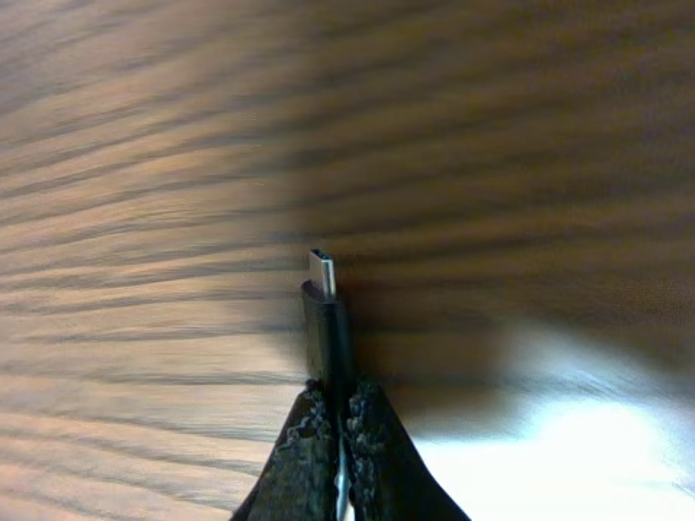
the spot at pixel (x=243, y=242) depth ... 9.4 centimeters.
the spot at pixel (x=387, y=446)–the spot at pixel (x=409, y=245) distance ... 3.4 centimeters.
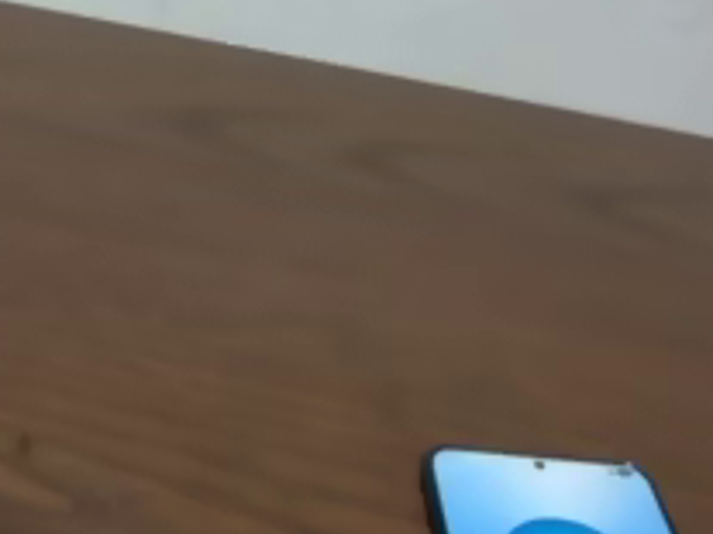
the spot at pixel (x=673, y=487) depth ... 38.6 centimeters.
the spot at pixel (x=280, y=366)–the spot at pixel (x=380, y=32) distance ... 27.3 centimeters.
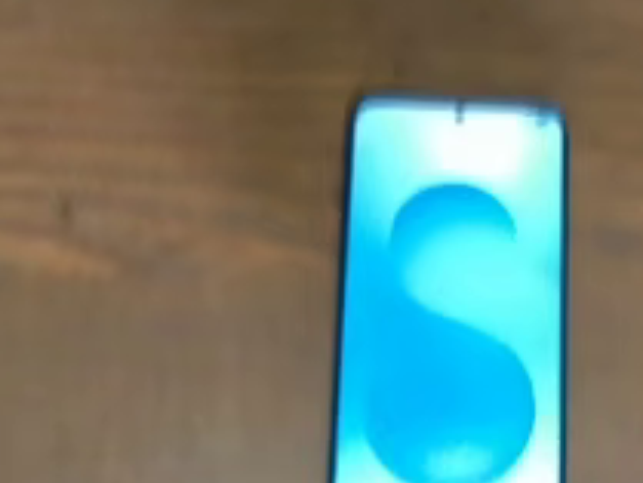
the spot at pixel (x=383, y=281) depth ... 33.0 centimeters.
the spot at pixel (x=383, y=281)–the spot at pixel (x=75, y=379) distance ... 10.4 centimeters.
